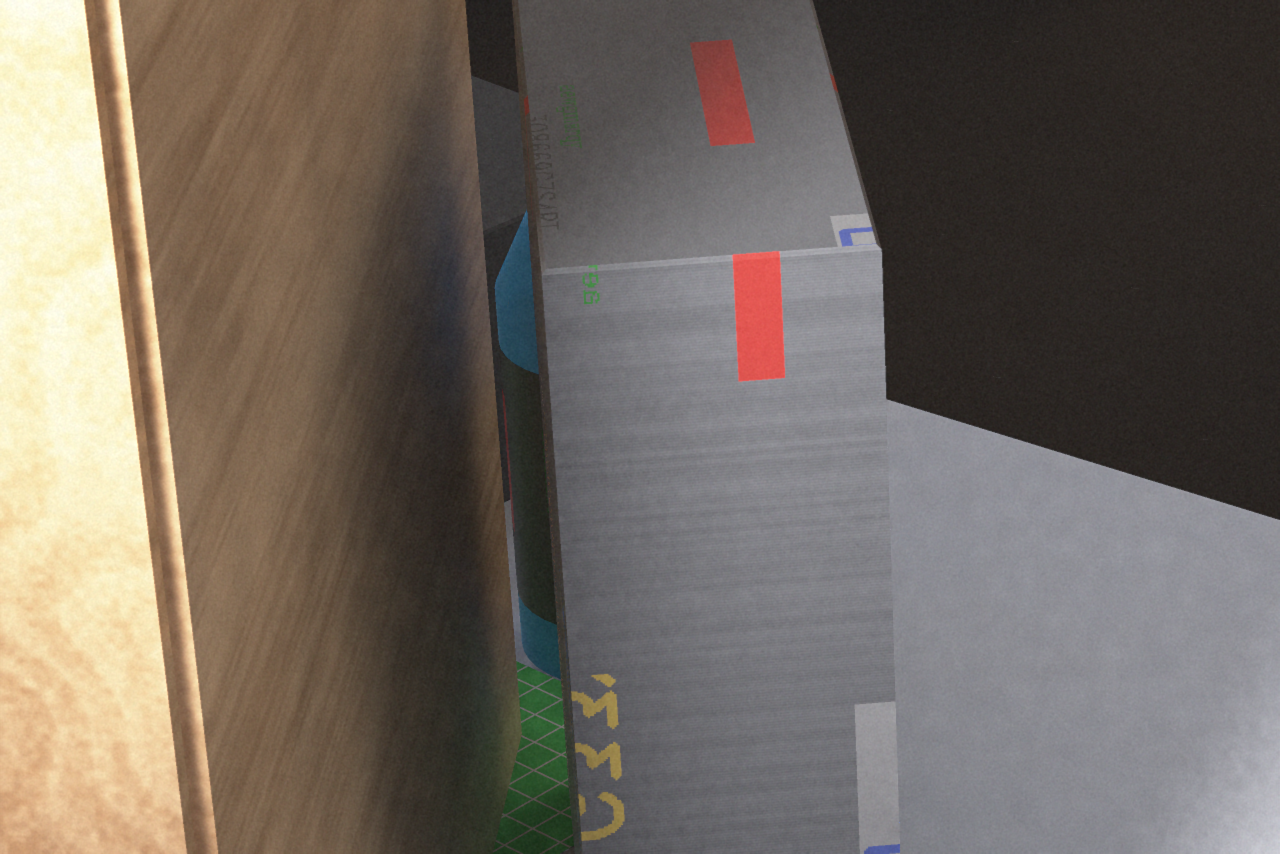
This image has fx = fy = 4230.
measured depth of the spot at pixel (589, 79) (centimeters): 80.0
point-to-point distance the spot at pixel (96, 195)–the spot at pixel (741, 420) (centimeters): 17.0
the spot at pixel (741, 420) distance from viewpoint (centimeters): 74.0
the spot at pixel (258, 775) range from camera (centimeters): 68.9
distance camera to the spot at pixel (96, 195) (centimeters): 60.3
